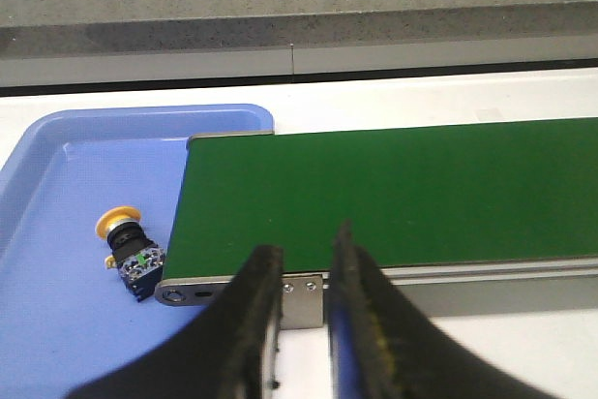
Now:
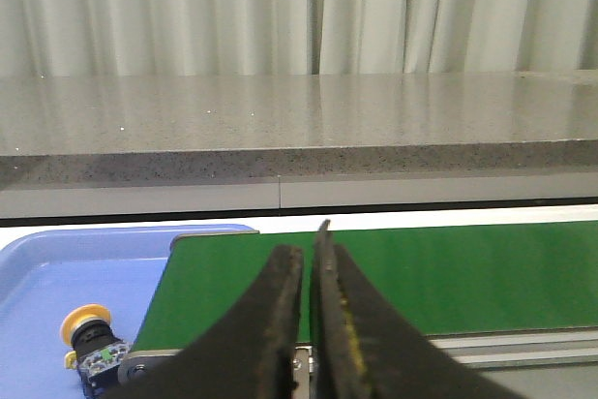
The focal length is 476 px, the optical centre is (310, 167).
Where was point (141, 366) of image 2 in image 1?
[174, 290]
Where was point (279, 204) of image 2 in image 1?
[292, 71]
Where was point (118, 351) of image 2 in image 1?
[151, 255]
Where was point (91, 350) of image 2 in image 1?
[127, 255]
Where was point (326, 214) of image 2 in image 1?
[342, 81]
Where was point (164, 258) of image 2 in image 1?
[182, 137]
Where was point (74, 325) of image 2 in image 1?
[108, 226]
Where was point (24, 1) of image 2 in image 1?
out of view
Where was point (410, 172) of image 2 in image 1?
[434, 37]
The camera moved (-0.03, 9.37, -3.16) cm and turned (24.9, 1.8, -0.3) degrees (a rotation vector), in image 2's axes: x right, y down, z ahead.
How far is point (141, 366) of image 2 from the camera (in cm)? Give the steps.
In image 1: (174, 290)
Lens distortion: small
With the camera's turn undone = (174, 290) rotated by (-24.9, -1.8, 0.3) degrees = (119, 560)
Parallax in y = 560 - 366 = 194 px
Pixels from centre = 560 - 167 = 393 px
Depth = (focal length · move down - pixels from centre · move ahead) / parallax = (476 · 9.37 - 393 · (-3.16)) / 194 = (4460.12 - (-1241.88)) / 194 = 5702 / 194 = 29.4 cm
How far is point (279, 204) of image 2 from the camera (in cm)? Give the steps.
In image 1: (292, 71)
Lens distortion: small
With the camera's turn undone = (292, 71) rotated by (-24.9, -1.8, 0.3) degrees = (277, 281)
Parallax in y = 281 - 204 = 77 px
Pixels from centre = 281 - 167 = 114 px
Depth = (focal length · move down - pixels from centre · move ahead) / parallax = (476 · 9.37 - 114 · (-3.16)) / 77 = (4460.12 - (-360.24)) / 77 = 4820.36 / 77 = 62.6 cm
